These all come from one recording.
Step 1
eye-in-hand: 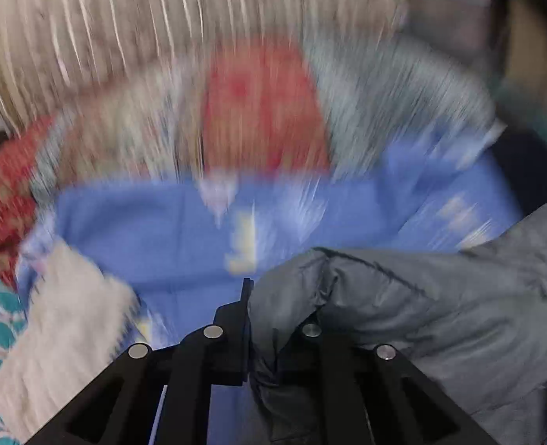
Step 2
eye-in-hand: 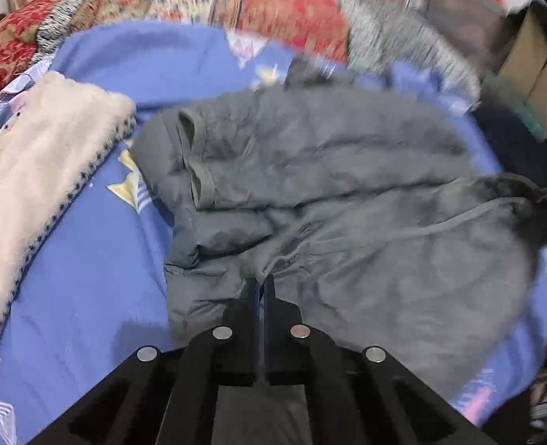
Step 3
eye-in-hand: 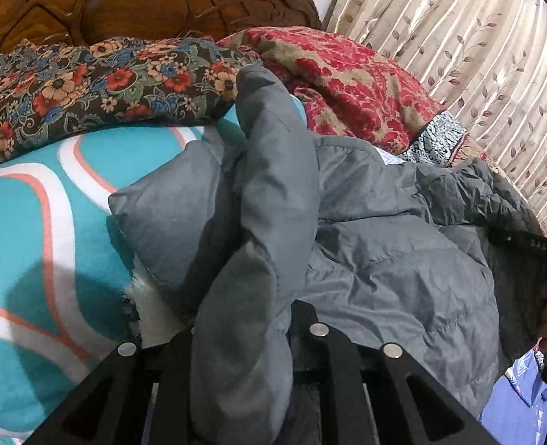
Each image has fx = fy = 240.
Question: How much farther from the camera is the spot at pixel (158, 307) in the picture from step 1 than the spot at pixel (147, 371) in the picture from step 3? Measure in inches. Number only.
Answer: 9.8

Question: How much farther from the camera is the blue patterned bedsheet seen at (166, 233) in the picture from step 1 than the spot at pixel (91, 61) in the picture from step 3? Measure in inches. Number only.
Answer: 8.5

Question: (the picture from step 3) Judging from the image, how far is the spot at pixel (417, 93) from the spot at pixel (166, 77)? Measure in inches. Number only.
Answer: 20.1

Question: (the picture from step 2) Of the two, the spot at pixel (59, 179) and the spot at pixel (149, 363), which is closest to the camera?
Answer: spot at pixel (149, 363)

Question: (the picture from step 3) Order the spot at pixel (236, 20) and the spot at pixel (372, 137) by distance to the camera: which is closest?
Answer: spot at pixel (372, 137)

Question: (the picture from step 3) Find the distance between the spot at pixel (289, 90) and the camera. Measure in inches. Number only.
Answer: 14.8

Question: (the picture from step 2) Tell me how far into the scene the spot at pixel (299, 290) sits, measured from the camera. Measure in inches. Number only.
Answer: 6.5

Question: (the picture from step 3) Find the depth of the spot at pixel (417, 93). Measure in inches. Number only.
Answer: 16.0

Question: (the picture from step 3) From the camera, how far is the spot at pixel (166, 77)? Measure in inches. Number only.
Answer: 5.4

